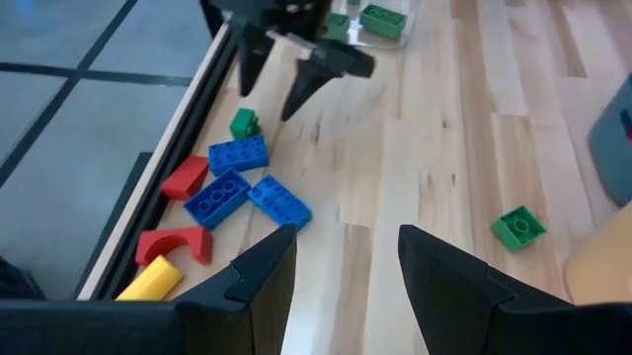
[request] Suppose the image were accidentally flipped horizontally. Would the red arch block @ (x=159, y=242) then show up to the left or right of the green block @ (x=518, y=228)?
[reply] right
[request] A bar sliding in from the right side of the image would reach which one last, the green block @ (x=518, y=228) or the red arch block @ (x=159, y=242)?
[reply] the red arch block
